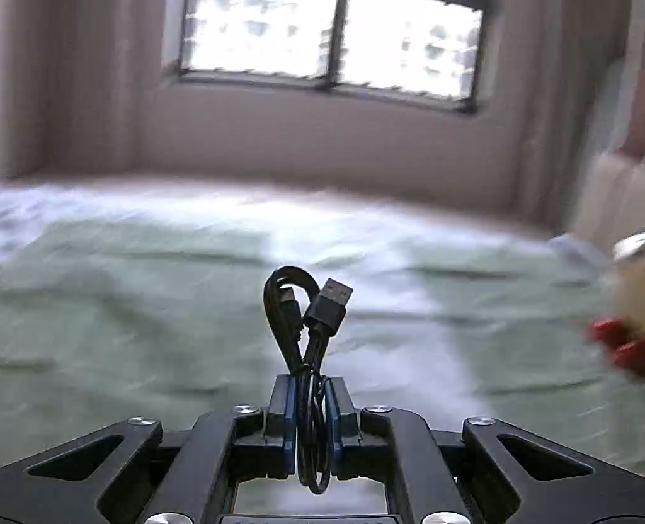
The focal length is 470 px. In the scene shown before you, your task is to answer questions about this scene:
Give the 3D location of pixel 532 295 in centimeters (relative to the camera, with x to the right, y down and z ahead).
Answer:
(46.3, 7.0, 96.8)

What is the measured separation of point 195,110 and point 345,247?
3.988 ft

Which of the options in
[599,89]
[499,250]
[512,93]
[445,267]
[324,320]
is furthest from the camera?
[512,93]

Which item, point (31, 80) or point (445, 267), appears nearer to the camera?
point (445, 267)

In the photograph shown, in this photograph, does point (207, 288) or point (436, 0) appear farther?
point (436, 0)

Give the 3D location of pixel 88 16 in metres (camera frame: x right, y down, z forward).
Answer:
(-0.965, -1.034, 1.605)

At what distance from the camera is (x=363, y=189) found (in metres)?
2.057

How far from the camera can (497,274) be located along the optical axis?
103.0 centimetres

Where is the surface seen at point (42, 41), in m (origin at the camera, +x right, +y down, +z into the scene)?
(-1.156, -0.931, 1.563)

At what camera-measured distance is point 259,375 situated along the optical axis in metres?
0.629

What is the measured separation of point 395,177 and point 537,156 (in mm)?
662

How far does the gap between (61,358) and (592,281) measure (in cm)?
118.6

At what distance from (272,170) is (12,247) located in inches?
51.82

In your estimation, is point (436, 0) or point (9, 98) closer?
point (9, 98)

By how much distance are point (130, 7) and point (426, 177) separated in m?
1.493

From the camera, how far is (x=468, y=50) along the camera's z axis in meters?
1.944

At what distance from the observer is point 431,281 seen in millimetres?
960

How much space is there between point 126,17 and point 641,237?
193.3cm

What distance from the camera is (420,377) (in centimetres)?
66.7

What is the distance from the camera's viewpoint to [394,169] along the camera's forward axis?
6.786 ft

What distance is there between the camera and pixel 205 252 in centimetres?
95.2

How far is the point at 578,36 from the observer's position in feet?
5.546

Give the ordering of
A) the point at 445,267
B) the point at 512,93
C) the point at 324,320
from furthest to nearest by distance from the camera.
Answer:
the point at 512,93, the point at 445,267, the point at 324,320
